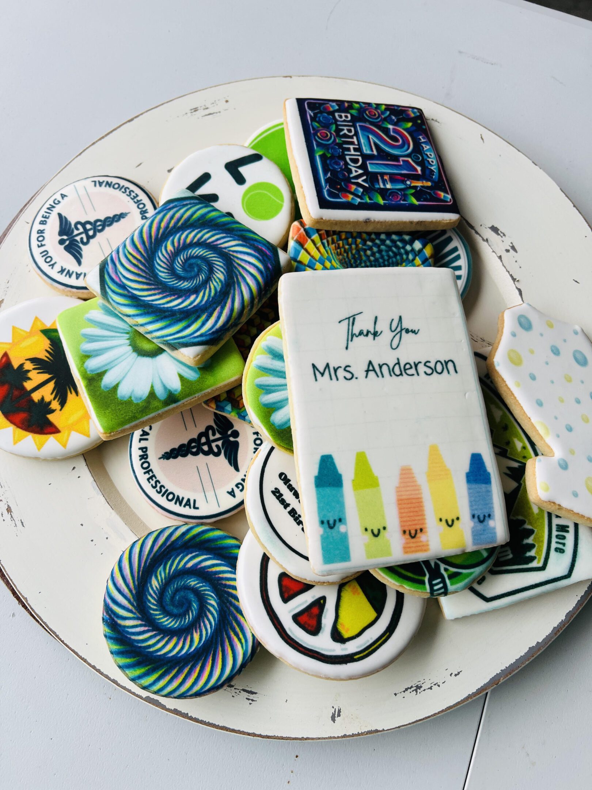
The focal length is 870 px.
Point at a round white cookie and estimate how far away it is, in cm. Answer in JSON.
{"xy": [325, 618], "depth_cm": 31.7}
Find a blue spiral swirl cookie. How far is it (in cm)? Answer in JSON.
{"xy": [188, 277], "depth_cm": 33.3}
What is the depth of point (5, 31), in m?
0.454
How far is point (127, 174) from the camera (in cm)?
38.6
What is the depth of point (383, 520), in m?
0.298
